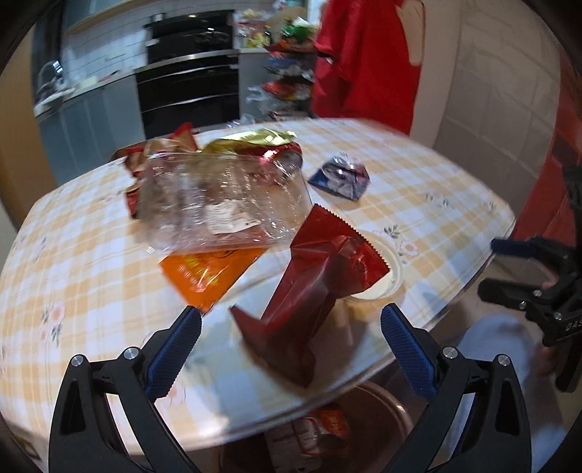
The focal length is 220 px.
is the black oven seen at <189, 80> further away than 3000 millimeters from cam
No.
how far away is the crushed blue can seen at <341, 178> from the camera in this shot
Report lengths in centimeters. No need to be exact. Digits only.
30
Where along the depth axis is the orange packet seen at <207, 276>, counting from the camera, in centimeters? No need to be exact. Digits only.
20
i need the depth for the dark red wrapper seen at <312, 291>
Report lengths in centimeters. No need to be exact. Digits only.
14
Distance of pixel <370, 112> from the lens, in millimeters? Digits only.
659
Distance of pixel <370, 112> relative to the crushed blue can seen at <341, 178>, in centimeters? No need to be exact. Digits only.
56
